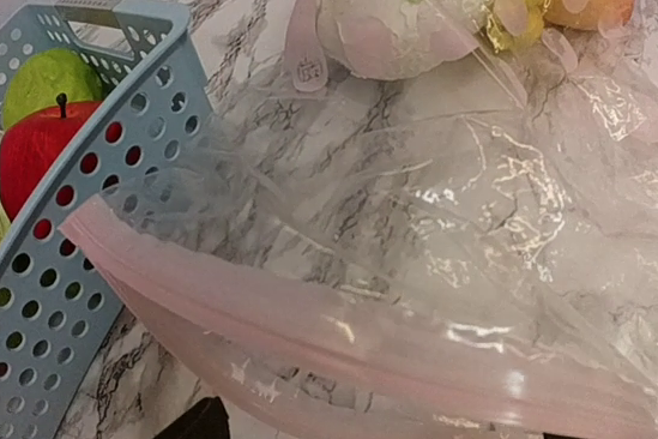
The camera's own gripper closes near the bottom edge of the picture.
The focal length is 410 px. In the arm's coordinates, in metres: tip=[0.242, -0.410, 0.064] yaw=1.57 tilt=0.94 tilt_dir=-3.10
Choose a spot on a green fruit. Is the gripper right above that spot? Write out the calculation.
Green fruit: pixel (54, 72)
Where the gripper would land: (395, 422)
Offset right in the image ≈ -0.185 m
Offset up in the image ≈ 0.154 m
Image right, in the arm's axes = (cos(yaw), sin(yaw)) = (cos(1.57), sin(1.57)) = (0.001, 1.000)
Image up, in the arm's axes = (-sin(yaw), cos(yaw)) = (-1.000, 0.001)
Move = offset right * image right + offset up * image up = -0.185 * (0.001, 1.000) + 0.154 * (-1.000, 0.001) = (-0.154, -0.185) m
New position = tip + move = (0.242, -0.410) + (-0.154, -0.185) = (0.088, -0.595) m
Length of the move = sqrt((-0.154)^2 + (-0.185)^2) = 0.241 m
Lined up (within 0.02 m)? 0.241 >= 0.02, so no
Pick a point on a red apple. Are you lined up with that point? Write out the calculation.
Red apple: pixel (32, 144)
Where the gripper would land: (395, 422)
Offset right in the image ≈ -0.140 m
Offset up in the image ≈ 0.084 m
Image right, in the arm's axes = (cos(yaw), sin(yaw)) = (cos(1.57), sin(1.57)) = (0.001, 1.000)
Image up, in the arm's axes = (-sin(yaw), cos(yaw)) = (-1.000, 0.001)
Move = offset right * image right + offset up * image up = -0.140 * (0.001, 1.000) + 0.084 * (-1.000, 0.001) = (-0.084, -0.140) m
New position = tip + move = (0.242, -0.410) + (-0.084, -0.140) = (0.158, -0.550) m
Length of the move = sqrt((-0.084)^2 + (-0.140)^2) = 0.163 m
Lined up (within 0.02 m)? 0.163 >= 0.02, so no
